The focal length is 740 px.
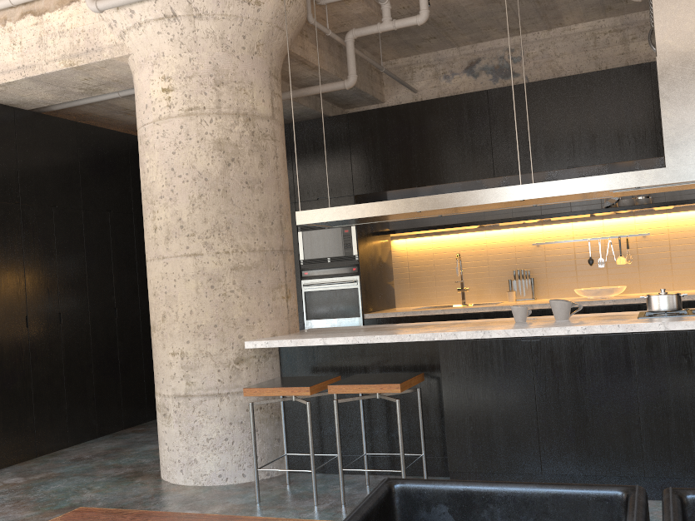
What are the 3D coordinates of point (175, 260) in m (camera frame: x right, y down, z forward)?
(-1.17, 0.00, 5.06)

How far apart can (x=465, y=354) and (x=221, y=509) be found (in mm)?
1717

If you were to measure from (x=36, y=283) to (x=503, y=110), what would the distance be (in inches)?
178

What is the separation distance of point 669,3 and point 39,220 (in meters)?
5.28

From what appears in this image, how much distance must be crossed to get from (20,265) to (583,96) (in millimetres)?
5173

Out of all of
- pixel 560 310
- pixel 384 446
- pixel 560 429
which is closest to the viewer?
pixel 560 429

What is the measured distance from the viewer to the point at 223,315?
500 centimetres

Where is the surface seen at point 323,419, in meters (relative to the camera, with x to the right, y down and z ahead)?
(-0.16, 1.08, 5.04)

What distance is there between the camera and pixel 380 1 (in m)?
6.03

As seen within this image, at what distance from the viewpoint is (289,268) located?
537 cm

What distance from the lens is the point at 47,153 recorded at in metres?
6.74

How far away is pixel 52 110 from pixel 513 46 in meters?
4.73

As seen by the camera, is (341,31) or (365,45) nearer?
(341,31)

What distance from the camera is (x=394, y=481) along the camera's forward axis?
203 cm

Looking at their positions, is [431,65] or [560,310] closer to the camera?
[560,310]

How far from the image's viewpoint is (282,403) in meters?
4.85

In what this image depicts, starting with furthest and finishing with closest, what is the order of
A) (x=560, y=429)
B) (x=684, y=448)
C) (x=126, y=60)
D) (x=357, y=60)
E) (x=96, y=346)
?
(x=357, y=60), (x=96, y=346), (x=126, y=60), (x=560, y=429), (x=684, y=448)

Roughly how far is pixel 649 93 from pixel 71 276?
5475 mm

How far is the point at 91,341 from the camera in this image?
7056 mm

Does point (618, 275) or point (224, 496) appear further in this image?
point (618, 275)

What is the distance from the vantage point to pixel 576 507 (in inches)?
72.2

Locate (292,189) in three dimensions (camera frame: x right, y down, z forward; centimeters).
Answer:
(-58, -75, 784)

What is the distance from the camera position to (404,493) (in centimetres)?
202
